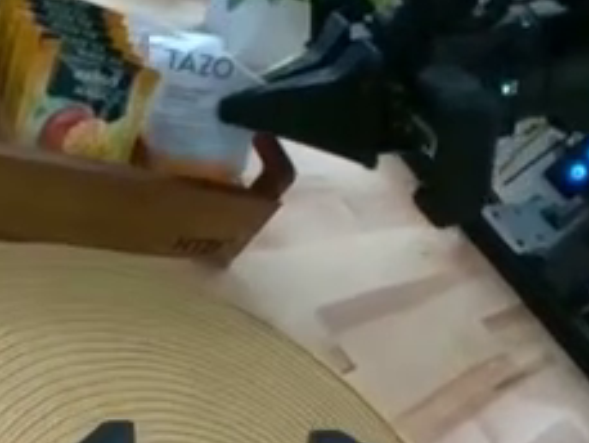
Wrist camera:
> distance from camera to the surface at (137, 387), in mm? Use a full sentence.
From where the picture was taken, the surface at (137, 387) is about 348 mm away.
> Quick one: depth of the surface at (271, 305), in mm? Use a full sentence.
In camera coordinates, the surface at (271, 305) has a depth of 464 mm.
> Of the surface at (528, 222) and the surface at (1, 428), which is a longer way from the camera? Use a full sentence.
Given the surface at (528, 222) and the surface at (1, 428), the farther one from the lens is the surface at (528, 222).
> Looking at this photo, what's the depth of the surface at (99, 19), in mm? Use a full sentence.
The distance from the camera to the surface at (99, 19) is 389 mm.
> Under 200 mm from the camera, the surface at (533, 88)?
no
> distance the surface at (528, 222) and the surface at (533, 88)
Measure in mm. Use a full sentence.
Measured point to point, the surface at (528, 222) and the surface at (533, 88) are 333 mm apart.
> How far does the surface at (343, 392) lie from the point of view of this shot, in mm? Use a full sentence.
The camera sees the surface at (343, 392) at a depth of 447 mm.
